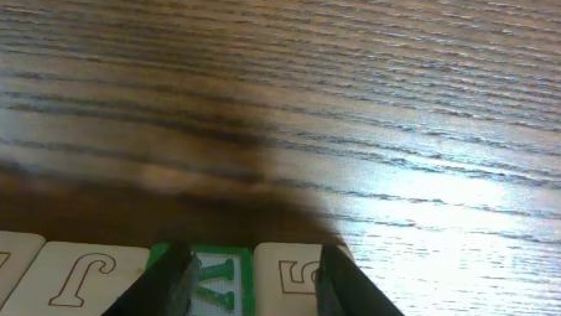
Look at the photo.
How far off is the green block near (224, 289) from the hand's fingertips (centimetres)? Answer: 1.6 centimetres
